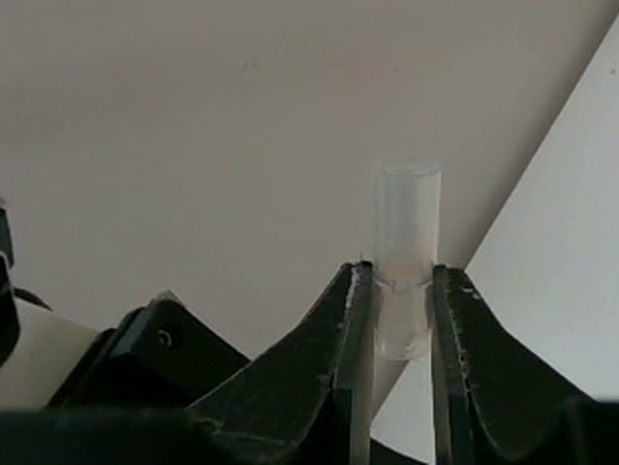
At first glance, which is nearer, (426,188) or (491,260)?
(426,188)

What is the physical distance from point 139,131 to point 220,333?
0.20 meters

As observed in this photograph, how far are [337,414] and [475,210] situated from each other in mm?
749

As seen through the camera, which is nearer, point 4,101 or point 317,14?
point 4,101

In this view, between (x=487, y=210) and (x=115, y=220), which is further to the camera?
(x=487, y=210)

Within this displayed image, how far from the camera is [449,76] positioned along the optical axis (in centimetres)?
77.2

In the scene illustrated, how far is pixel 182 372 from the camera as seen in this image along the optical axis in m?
0.22

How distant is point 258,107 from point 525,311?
30.6 centimetres

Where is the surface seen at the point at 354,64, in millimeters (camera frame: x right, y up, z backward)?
(44, 163, -745)

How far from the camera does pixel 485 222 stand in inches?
32.10

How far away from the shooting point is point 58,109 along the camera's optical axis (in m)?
0.69

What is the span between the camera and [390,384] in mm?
815

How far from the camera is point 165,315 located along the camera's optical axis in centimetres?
22.8

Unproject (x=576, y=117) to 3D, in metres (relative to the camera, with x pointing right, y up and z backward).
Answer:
(0.267, 0.115, -0.752)

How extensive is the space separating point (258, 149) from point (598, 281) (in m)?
0.33

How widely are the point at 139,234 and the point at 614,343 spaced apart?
0.42 meters

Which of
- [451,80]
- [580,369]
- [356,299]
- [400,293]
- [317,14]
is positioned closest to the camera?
[356,299]

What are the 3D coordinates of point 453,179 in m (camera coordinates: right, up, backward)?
(0.150, 0.055, -0.797)

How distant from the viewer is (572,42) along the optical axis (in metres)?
0.80

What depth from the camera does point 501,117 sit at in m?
0.80

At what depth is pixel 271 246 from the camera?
76.4 centimetres

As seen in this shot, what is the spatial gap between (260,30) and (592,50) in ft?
1.19

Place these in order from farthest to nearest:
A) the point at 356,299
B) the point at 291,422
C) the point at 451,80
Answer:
the point at 451,80
the point at 356,299
the point at 291,422
